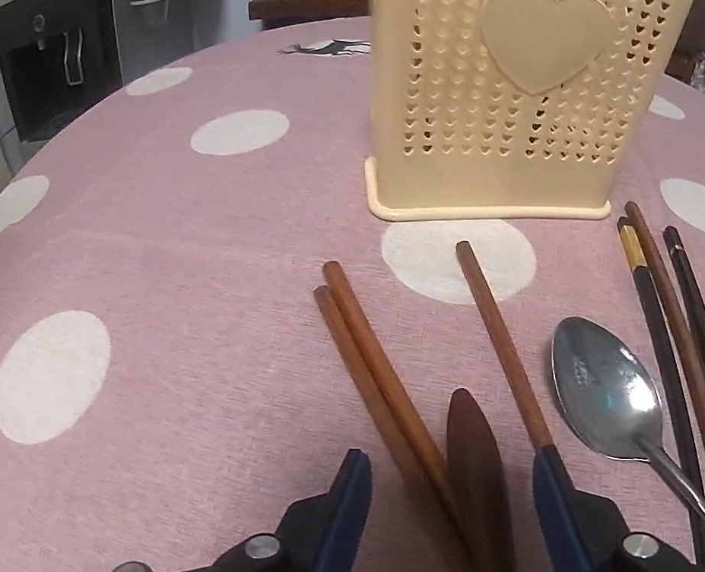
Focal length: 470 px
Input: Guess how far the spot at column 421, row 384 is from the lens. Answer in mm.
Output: 160 mm from the camera.
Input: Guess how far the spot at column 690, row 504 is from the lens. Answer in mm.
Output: 112 mm from the camera.
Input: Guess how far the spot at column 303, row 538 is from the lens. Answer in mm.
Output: 80 mm from the camera.
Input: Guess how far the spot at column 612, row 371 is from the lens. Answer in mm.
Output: 136 mm from the camera.
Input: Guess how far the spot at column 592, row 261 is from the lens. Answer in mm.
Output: 203 mm from the camera.
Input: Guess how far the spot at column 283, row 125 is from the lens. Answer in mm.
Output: 308 mm from the camera.
